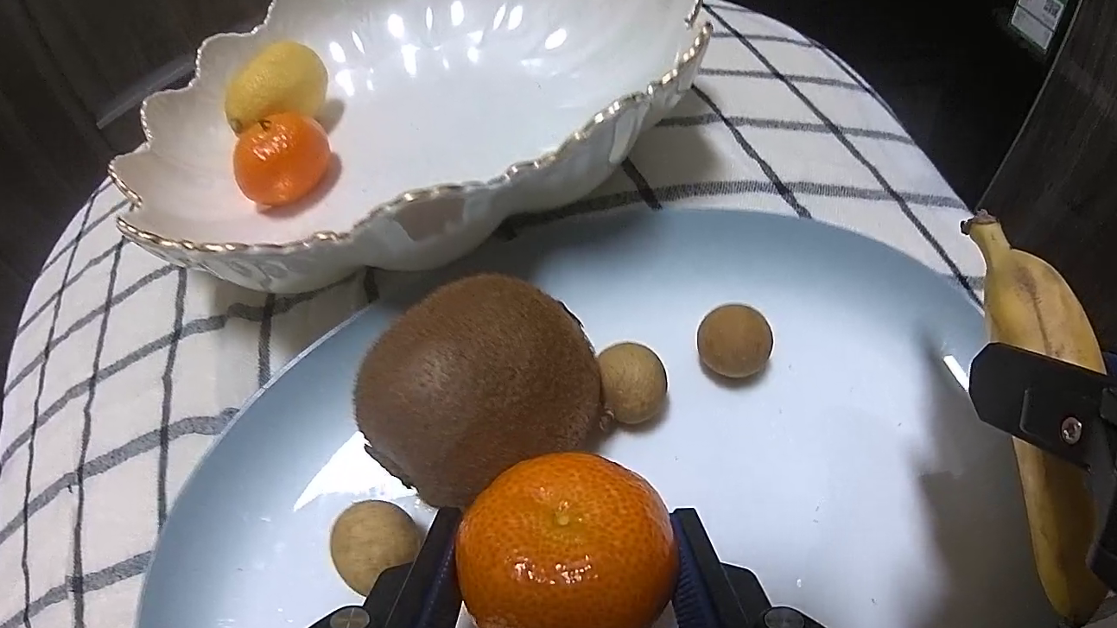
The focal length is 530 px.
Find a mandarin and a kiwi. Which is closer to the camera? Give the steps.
Mandarin: pixel (564, 549), depth ≈ 9.2 cm
Kiwi: pixel (483, 378), depth ≈ 11.7 cm
Depths: 9.2 < 11.7
Closer to the camera: mandarin
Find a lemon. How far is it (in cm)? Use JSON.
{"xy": [286, 78], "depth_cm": 20.4}
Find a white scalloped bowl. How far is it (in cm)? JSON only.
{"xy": [497, 78], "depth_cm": 25.4}
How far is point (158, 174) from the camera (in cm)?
18.4
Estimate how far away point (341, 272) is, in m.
0.160
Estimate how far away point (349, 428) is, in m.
0.161
